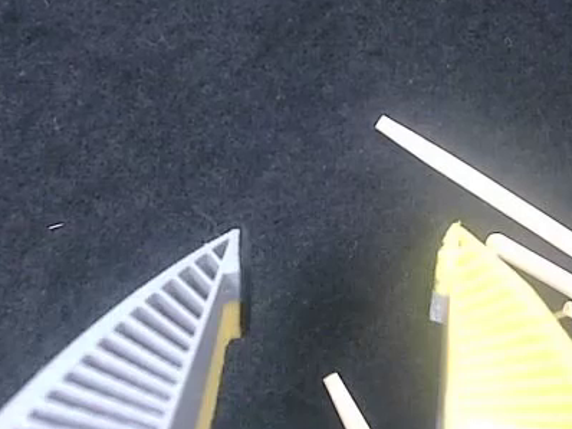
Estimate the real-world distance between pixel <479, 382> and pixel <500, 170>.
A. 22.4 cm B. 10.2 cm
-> B.
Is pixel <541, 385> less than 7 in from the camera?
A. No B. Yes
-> B.
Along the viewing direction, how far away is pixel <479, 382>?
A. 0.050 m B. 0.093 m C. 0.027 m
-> B.
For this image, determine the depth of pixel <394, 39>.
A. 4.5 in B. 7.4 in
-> B.
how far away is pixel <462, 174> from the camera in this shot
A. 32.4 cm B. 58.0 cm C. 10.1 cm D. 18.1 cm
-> D.
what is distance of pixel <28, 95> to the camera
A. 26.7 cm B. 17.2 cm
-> B.
